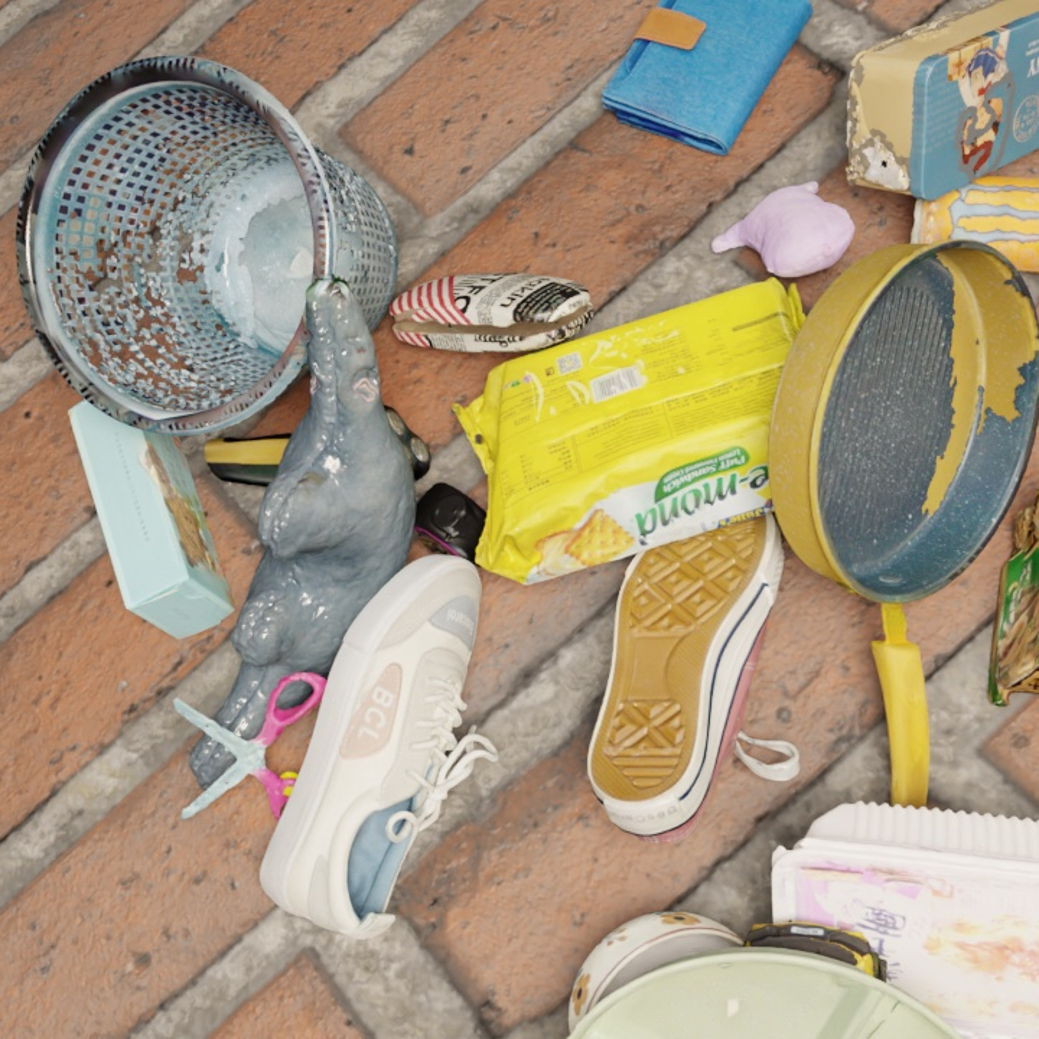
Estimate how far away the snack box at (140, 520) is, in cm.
93.4
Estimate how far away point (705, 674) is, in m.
0.731
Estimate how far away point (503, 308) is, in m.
0.870
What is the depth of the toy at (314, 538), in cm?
82.9
